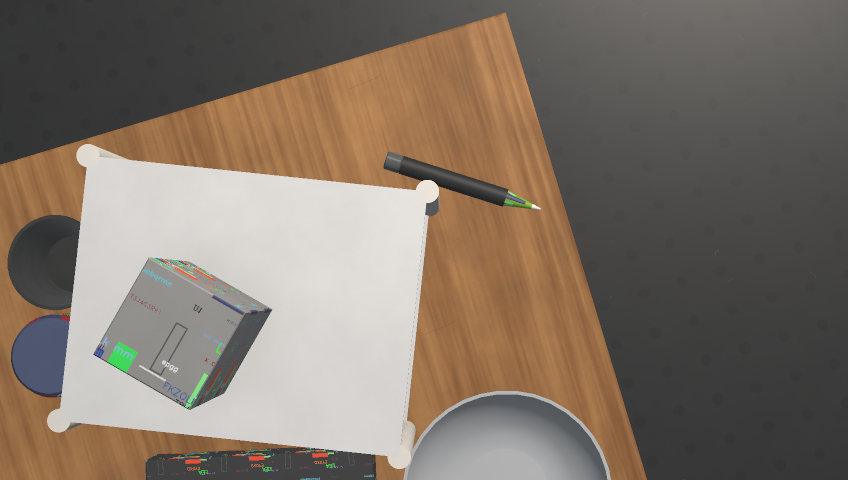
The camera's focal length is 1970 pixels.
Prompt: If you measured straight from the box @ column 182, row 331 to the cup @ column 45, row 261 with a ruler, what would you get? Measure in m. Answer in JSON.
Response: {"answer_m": 0.51}

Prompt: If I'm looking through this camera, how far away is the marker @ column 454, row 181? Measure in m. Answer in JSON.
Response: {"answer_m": 1.74}

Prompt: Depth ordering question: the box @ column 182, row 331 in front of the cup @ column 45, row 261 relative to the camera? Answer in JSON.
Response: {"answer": true}

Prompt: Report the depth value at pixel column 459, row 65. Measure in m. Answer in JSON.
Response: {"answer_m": 1.76}

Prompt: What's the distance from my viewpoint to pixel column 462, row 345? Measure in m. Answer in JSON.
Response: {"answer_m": 1.76}

